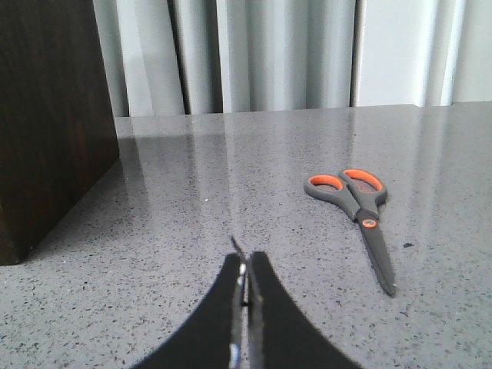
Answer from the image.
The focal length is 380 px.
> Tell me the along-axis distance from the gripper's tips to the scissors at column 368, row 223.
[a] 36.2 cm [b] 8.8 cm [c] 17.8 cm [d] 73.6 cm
[c]
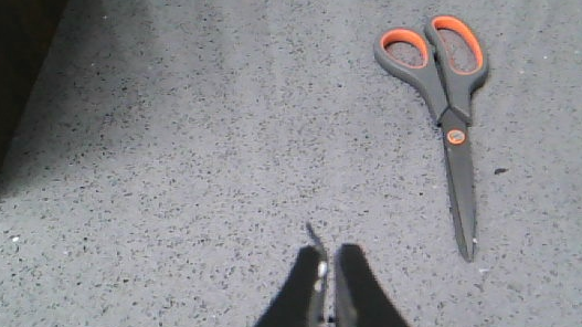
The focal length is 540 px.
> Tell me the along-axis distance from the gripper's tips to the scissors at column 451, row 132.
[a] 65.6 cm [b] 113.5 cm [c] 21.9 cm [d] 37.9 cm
[c]
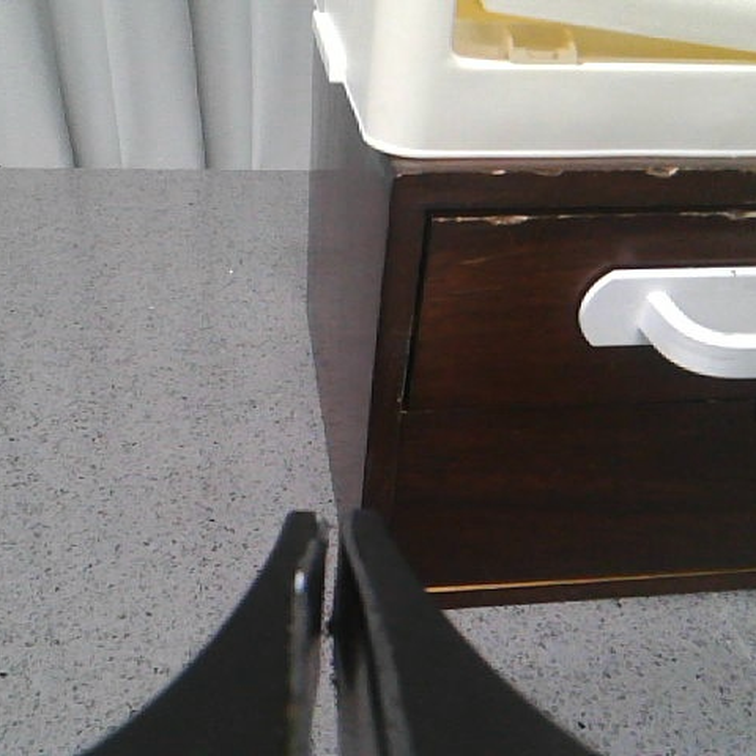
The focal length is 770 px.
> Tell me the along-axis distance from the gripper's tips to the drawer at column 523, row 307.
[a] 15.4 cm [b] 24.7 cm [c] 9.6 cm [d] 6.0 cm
[a]
